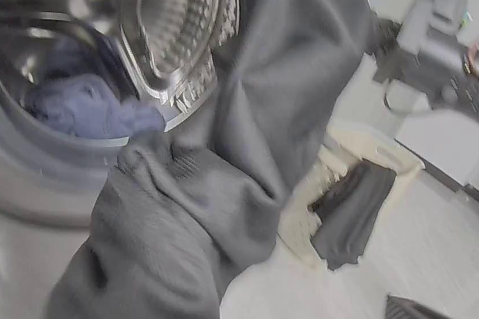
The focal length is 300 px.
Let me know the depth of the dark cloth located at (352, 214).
The dark cloth located at (352, 214) sits about 63 centimeters away.
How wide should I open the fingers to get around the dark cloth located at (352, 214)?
Probably around 15 centimeters.
